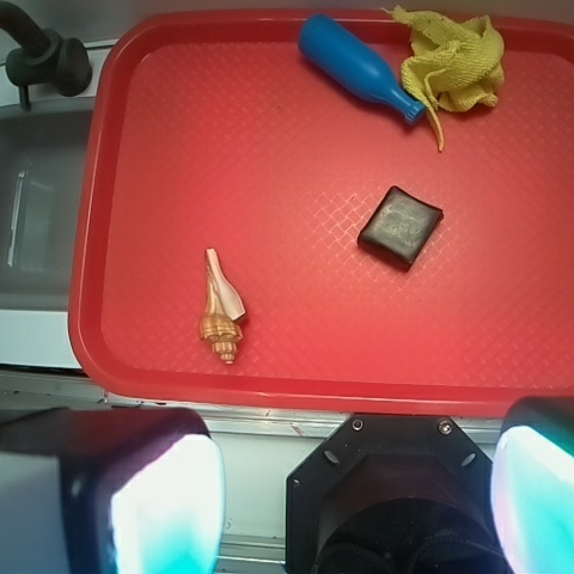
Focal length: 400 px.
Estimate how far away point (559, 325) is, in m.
0.283
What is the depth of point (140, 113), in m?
0.311
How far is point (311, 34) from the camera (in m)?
0.284
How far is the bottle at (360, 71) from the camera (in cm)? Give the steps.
Physical size: about 3.2 cm
Edge pixels: (347, 89), (376, 52)
Apparent size = sqrt((376 - 347)^2 + (89 - 52)^2) = 47 px
Depth = focal length * physical size / apparent size = 400 * 3.2 / 47 = 27.2 cm
